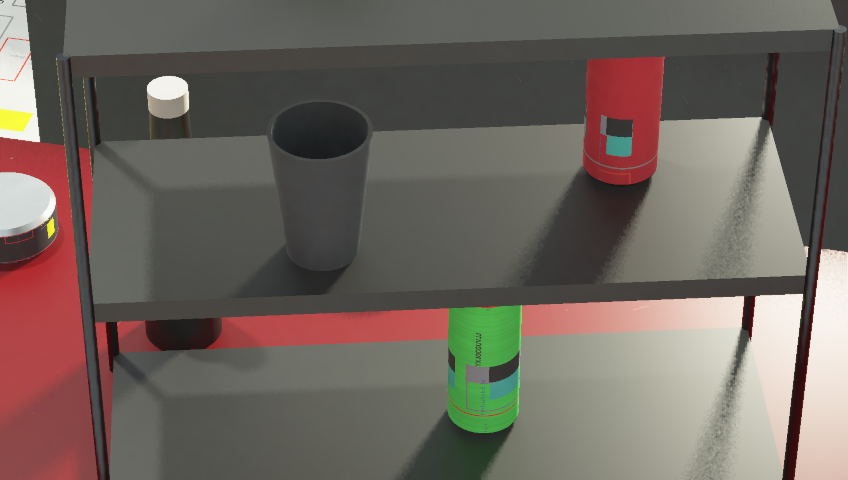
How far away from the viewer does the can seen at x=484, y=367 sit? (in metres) 1.99 m.
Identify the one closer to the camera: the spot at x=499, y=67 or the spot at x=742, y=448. The spot at x=742, y=448.
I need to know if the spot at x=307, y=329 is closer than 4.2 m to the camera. Yes.
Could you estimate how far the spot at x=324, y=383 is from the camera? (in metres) 2.08 m.
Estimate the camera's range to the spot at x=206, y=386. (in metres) 2.08 m.
